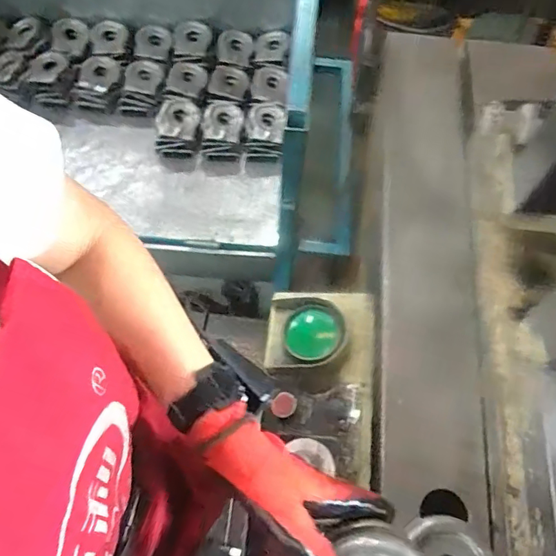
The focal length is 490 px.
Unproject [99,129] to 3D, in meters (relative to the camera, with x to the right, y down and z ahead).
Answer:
(-0.434, -0.359, 1.198)

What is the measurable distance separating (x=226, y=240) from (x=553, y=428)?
0.807m

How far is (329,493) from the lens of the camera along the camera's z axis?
38.5cm

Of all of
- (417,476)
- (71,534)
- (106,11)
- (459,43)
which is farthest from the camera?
(106,11)

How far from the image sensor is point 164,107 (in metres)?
1.193

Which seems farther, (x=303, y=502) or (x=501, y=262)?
(x=501, y=262)

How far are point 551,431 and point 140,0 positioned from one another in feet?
4.295

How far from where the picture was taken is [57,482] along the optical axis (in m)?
0.237

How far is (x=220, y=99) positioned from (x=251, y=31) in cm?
22.5

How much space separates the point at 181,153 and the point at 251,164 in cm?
17.0

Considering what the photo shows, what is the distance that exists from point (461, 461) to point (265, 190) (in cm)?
80.9

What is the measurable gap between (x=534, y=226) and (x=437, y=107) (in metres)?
0.398

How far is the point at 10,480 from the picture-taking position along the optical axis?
8.53 inches

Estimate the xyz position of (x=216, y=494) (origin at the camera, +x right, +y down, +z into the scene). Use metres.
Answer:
(-0.054, 0.191, 0.437)

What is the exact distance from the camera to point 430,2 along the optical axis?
7.306ft

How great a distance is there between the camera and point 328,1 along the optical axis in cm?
194.5

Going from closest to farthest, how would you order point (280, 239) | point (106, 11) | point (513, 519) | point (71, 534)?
point (71, 534) < point (513, 519) < point (280, 239) < point (106, 11)

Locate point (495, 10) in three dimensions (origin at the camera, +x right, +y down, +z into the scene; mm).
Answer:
(919, -1132, 2093)

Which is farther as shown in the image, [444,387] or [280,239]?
[280,239]

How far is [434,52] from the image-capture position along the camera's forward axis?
0.845m

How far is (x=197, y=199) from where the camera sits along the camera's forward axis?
1.163 meters

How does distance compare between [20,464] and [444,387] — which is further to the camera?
[444,387]

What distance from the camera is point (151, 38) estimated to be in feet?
4.057
